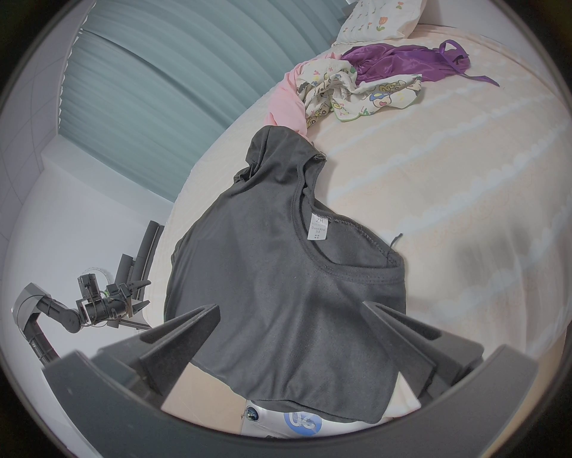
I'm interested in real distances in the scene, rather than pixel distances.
[INFO] point (x=151, y=299) / point (x=358, y=208) distance: 40 in.
[INFO] point (x=350, y=168) depth estimate: 7 in.
[INFO] camera-to-point (x=185, y=230) distance: 22 in.
